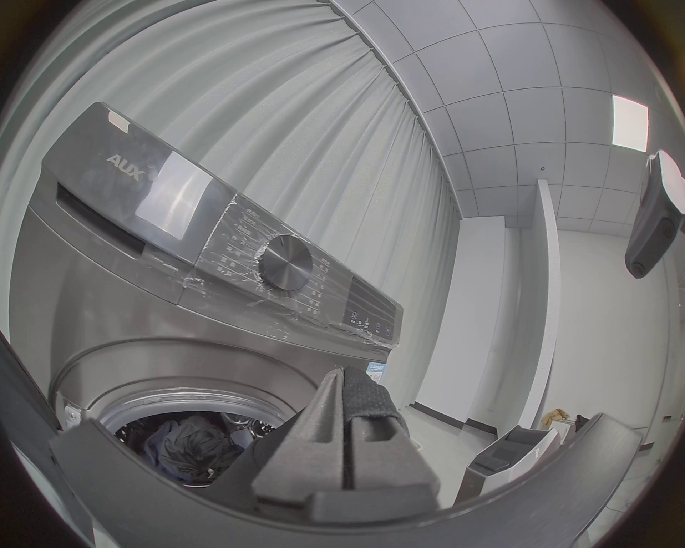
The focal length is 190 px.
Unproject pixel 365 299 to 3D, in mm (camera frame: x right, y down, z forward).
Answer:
(39, 43, 303)

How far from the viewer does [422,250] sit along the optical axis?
1.589m

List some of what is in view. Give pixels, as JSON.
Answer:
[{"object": "cloth", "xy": [363, 395]}]

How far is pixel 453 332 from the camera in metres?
2.020

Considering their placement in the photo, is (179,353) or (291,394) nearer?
(179,353)

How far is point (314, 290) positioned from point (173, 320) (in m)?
0.158

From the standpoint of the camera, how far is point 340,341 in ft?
0.884

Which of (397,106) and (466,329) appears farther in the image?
(466,329)

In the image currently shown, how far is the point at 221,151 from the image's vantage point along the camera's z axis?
53.6 centimetres

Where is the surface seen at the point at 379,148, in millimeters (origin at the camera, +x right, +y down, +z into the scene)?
(262, -874, 1138)

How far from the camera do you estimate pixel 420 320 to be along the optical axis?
1.677 meters

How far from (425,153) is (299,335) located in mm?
2179

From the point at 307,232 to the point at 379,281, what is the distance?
58.6cm

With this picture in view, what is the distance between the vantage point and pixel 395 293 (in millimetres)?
1306

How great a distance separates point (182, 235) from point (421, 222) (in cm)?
171.2

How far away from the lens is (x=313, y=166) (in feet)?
2.645

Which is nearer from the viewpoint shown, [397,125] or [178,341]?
[178,341]

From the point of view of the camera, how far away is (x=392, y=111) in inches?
49.59
